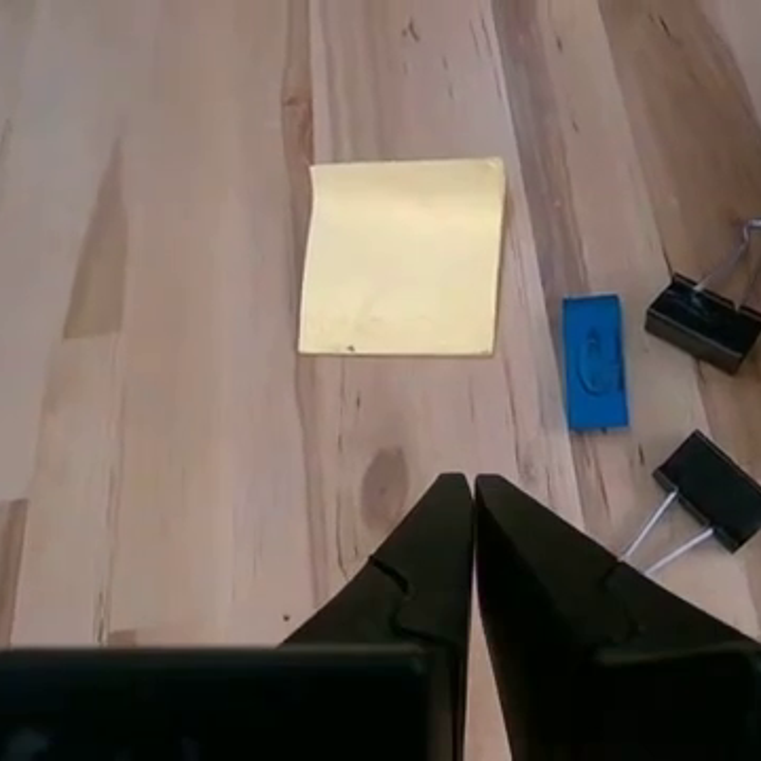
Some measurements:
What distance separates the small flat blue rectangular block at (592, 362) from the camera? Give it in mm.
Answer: approx. 230 millimetres
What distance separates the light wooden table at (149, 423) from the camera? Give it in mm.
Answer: approx. 278 millimetres
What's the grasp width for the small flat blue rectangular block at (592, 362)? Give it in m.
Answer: approx. 0.02 metres
